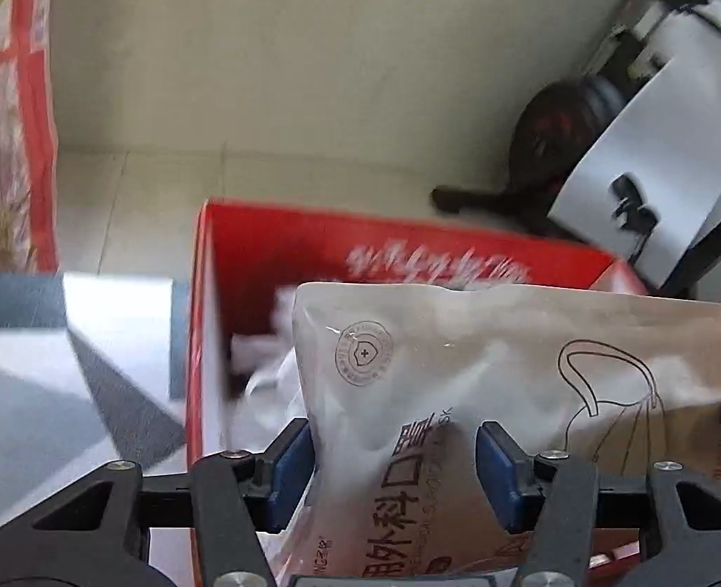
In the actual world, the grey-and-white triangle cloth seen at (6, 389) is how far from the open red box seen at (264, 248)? About 21.0 centimetres, straight-line.
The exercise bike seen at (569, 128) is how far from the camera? I'd say 135.9 centimetres.
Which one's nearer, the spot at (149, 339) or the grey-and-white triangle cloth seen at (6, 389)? The grey-and-white triangle cloth seen at (6, 389), by the look of it.
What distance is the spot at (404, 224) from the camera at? Close to 32.6 centimetres.
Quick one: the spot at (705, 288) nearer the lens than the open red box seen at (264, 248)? No
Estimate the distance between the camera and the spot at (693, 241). The depth is 103.6 centimetres.
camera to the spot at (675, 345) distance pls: Its depth is about 17.6 centimetres.
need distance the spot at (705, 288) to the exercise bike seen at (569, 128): Somewhere around 59.5 centimetres.
